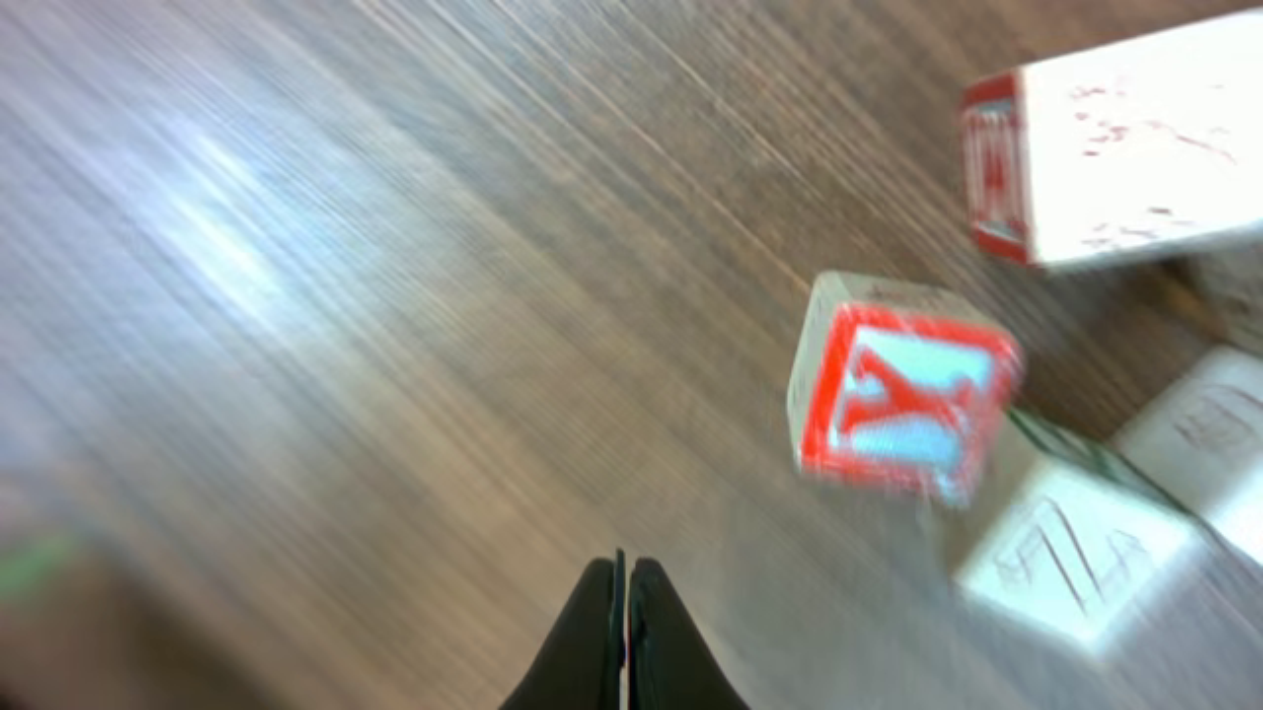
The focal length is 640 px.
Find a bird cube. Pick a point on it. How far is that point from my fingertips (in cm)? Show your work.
Where the fingertips would meet: pixel (624, 588), depth ≈ 9.5 cm
Bird cube: pixel (1112, 135), depth ≈ 8.8 cm
Forward = object depth - fingertip depth = 8.8 - 9.5 = -0.7 cm
Right of the fingertips ≈ 6.8 cm
Down from the fingertips ≈ -6.5 cm
Straight-line distance = √(forward² + right² + down²) = √((-0.7)² + 6.8² + (-6.5)²) = 9.4 cm
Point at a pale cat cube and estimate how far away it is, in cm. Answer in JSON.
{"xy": [1072, 541], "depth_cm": 10.8}
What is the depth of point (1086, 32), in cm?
11.0
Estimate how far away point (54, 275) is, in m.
0.167
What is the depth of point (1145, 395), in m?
0.127
